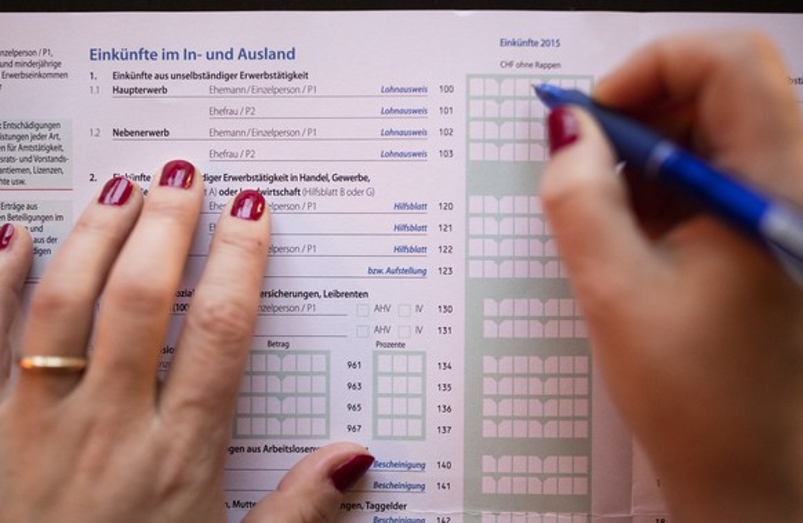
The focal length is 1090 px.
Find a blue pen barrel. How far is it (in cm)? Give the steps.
Position in the image: (683, 171)
Edges: (587, 106), (760, 220)
Size in pixels = √((760 - 587)² + (220 - 106)²) = 207 px
True size ≈ 5.7 cm
Distance from the camera = focal length · true size / size in pixels = 1090 · 5.7 / 207 = 30.0 cm
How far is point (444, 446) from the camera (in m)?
0.354
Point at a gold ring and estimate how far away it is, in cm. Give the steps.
Position in the image: (54, 363)
Edges: (20, 363), (87, 363)
Size in pixels = 87 - 20 = 67 px
True size ≈ 2.0 cm
Distance from the camera = focal length · true size / size in pixels = 1090 · 2.0 / 67 = 32.5 cm
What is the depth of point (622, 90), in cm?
32.7
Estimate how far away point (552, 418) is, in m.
0.353
